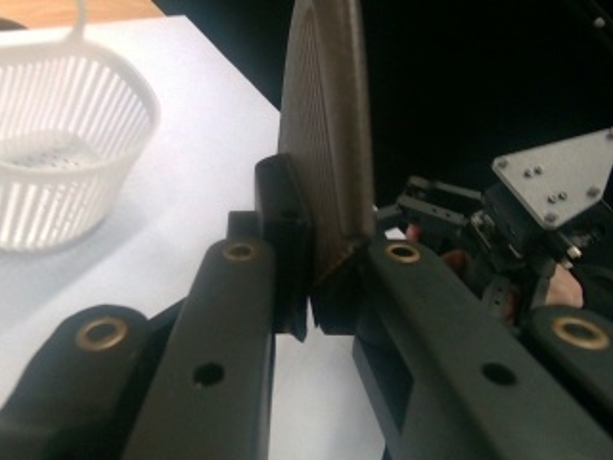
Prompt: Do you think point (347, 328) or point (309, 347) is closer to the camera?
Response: point (347, 328)

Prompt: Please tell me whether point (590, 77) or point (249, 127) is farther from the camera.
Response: point (590, 77)

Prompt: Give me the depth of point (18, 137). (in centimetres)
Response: about 28.7 centimetres

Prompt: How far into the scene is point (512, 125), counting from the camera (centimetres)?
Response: about 103.8 centimetres

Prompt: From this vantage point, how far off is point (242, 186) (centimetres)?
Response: about 43.7 centimetres

